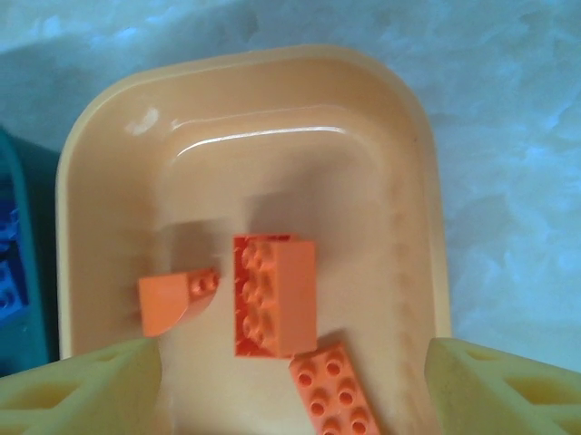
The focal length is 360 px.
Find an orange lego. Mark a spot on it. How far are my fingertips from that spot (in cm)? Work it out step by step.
Where the fingertips would meet: at (293, 356), depth ≈ 9.3 cm
Orange lego: at (323, 373), depth ≈ 18.9 cm
Ahead = object depth − fingertip depth = 18.9 − 9.3 = 9.6 cm
Right of the fingertips ≈ 1.7 cm
Down from the fingertips ≈ 4.6 cm
Straight-line distance = √(ahead² + right² + down²) = √(9.6² + 1.7² + 4.6²) = 10.8 cm
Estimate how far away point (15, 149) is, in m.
0.169
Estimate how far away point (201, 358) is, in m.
0.211
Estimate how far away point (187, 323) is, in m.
0.213
